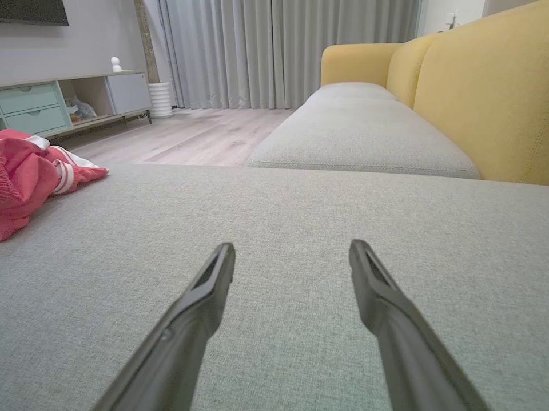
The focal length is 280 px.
> The surface at (523, 214) — depth? Round it. Reply in plain English.
About 31 cm from the camera.
> What distance separates the surface at (347, 218) from the surface at (366, 369)? Round it. Reply in plain English.
The distance is about 17 cm.
> Work out how far the surface at (166, 333) is from the camera's viewpoint. Round it. Reply in plain English.
Estimated at 7 cm.
> What's the camera depth reading for the surface at (347, 218)? Round it. Reply in plain English.
31 cm from the camera.
> Is the surface at (339, 395) more in the foreground than the surface at (434, 112)?
Yes.
> What's the depth to the surface at (281, 41)? Round it. Reply in plain English.
353 cm, roughly.
> Tell me the distance from the viewpoint to the surface at (366, 369). Round it. Reply in plain English.
The surface at (366, 369) sits about 16 cm away.
